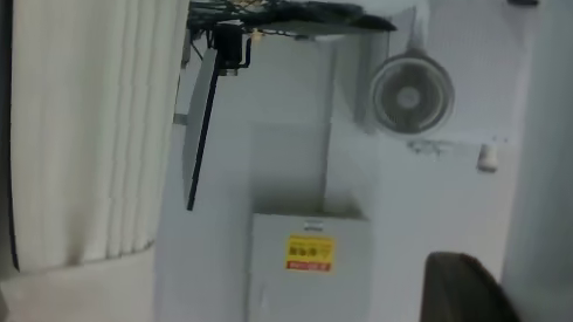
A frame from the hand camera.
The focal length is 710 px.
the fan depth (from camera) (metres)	3.13
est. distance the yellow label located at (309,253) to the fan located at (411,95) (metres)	0.98
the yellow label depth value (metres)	3.57
